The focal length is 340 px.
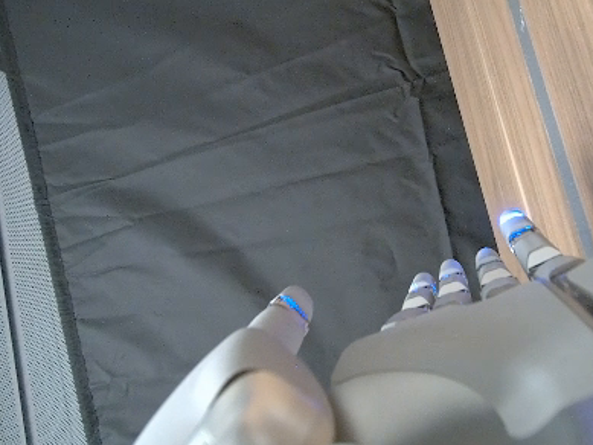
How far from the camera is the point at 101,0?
75.6cm

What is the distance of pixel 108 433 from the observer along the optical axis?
757mm

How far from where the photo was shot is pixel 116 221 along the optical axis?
0.75 m

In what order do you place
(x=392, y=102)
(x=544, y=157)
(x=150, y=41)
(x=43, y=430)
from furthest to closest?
(x=43, y=430) → (x=150, y=41) → (x=392, y=102) → (x=544, y=157)

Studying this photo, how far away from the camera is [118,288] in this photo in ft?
2.47

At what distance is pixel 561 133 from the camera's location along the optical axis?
0.19 m

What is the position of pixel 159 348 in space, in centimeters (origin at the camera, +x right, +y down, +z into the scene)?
(-24.7, 22.0, 71.9)

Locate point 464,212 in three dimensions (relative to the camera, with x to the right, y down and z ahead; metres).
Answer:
(0.273, -0.015, 0.503)

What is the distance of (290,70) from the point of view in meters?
0.61

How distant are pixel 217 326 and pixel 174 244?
164mm

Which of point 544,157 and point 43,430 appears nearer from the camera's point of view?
point 544,157

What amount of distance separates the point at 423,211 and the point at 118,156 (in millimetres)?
590

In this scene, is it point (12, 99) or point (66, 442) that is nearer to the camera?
point (12, 99)

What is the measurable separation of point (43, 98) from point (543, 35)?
35.56 inches

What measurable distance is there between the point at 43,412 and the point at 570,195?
171.4cm

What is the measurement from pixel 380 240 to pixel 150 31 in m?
0.56

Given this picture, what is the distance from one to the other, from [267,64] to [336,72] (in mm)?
127

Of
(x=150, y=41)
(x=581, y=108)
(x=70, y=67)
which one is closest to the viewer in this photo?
(x=581, y=108)

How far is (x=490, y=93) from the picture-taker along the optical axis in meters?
0.31

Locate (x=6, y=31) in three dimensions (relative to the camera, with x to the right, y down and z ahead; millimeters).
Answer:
(-563, -355, 840)

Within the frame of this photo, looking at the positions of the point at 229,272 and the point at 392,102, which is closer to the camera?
the point at 392,102

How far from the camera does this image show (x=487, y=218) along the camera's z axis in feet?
1.60

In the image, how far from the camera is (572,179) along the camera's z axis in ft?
0.61
